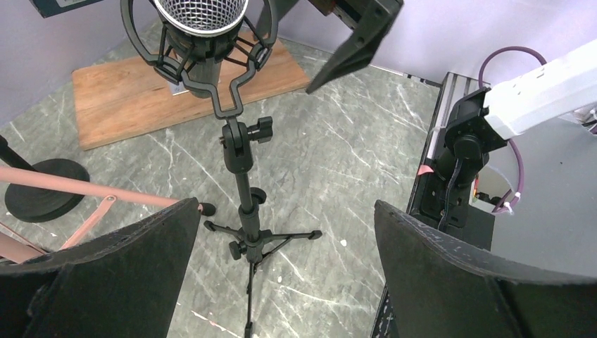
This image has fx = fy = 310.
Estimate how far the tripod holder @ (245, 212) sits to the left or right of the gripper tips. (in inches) Left 1.7 inches
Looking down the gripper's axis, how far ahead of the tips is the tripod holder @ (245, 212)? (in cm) 7.0 centimetres
